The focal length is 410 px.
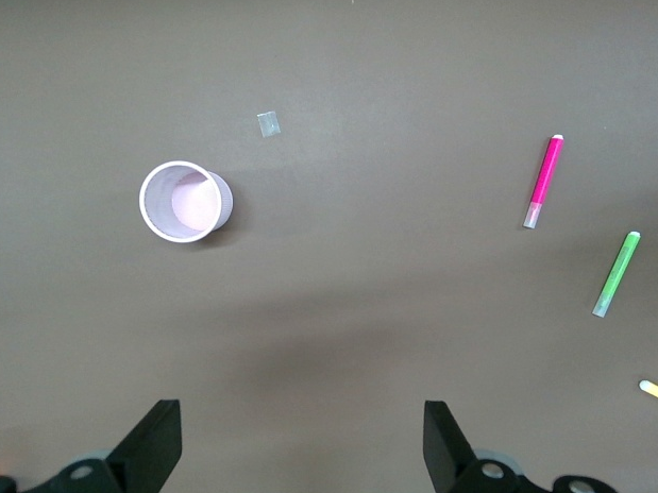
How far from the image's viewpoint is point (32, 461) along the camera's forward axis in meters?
0.576

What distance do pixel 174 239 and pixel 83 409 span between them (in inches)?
12.39

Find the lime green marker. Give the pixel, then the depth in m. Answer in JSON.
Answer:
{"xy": [616, 273], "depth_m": 0.589}

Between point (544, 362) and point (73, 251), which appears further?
point (544, 362)

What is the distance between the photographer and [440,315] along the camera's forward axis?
1.924 feet

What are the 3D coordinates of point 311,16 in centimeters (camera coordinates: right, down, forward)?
(-2.2, -29.3, 52.7)

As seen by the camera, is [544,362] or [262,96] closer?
[262,96]

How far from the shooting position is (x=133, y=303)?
557mm

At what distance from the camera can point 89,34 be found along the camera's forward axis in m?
0.514

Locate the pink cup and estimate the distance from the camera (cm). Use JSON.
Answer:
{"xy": [185, 201], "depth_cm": 53.8}

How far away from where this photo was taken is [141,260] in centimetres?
55.2

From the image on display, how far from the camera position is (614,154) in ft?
1.885

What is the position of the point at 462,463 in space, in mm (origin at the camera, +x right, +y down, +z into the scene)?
(37, 60, 112)

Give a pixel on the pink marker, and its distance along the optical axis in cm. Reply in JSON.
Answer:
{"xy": [544, 181], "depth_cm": 56.2}

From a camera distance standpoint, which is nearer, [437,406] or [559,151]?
[437,406]

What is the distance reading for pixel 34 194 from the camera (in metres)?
0.532

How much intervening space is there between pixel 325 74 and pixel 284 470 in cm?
56.1

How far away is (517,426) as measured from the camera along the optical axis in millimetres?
614

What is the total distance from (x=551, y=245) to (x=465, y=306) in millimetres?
150

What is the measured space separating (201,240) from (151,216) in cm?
9.9
